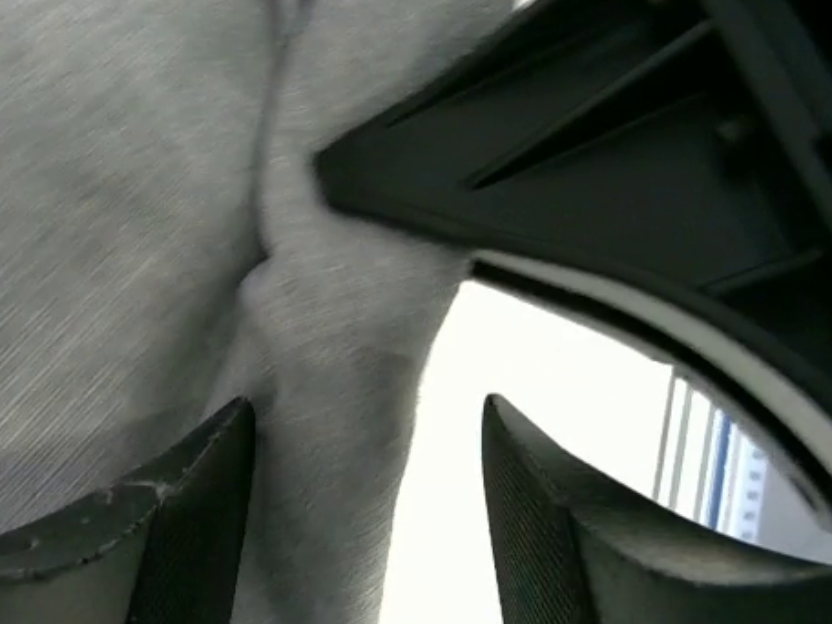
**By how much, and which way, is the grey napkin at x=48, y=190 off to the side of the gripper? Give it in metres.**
0.055 metres to the left or so.

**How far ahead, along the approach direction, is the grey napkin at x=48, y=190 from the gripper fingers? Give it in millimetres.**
18 millimetres more.

